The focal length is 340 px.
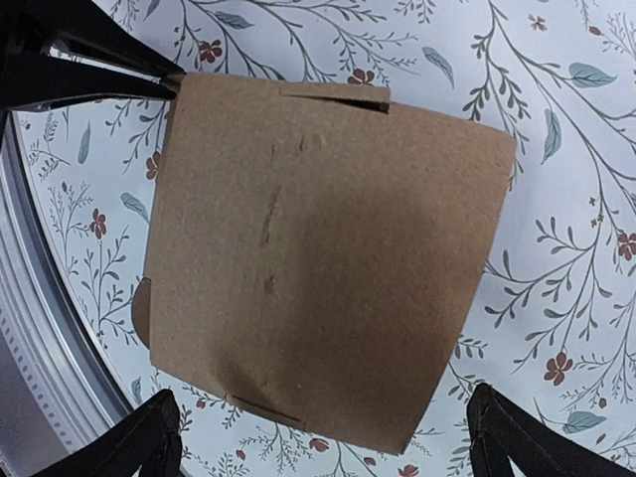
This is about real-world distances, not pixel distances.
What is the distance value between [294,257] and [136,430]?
0.066 metres

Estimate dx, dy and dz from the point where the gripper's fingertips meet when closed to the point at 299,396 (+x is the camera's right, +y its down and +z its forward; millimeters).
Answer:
(-8, 0, 10)

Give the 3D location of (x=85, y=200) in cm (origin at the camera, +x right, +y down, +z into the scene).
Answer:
(-16.0, -2.5, 19.4)

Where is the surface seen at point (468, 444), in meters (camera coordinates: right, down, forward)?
(0.085, 0.119, 0.155)

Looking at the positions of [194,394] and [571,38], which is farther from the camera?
[194,394]

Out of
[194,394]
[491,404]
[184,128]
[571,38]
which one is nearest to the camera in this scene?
[491,404]

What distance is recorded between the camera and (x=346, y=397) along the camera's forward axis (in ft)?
0.330

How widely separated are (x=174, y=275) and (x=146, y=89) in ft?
0.261

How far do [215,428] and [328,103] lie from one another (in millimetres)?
203

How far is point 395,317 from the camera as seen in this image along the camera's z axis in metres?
0.094

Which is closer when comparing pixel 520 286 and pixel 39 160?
pixel 520 286

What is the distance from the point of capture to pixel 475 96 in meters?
0.139

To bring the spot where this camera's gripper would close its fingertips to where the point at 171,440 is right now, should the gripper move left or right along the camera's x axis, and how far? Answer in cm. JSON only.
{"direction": "left", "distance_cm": 4.7}

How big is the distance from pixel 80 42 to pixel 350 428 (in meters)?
0.172

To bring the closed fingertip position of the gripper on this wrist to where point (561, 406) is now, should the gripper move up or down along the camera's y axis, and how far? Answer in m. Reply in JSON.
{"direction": "down", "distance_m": 0.044}

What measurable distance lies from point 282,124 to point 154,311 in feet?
0.260

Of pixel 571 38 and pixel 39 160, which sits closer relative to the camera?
pixel 571 38

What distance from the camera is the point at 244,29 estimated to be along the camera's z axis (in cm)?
15.9

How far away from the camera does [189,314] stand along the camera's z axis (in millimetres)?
108

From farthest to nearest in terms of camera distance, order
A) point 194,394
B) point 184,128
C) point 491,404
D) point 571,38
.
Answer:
point 194,394 > point 571,38 > point 184,128 > point 491,404

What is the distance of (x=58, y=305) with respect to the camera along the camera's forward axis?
22.2 centimetres

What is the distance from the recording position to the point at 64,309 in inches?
8.85

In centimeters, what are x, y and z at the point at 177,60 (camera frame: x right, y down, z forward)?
(-8.4, -10.4, 16.9)

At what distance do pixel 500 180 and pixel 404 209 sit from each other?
0.097 feet

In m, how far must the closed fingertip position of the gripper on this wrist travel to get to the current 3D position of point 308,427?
0.019

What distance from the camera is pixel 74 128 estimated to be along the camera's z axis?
0.192 m

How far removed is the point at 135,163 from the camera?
0.181 metres
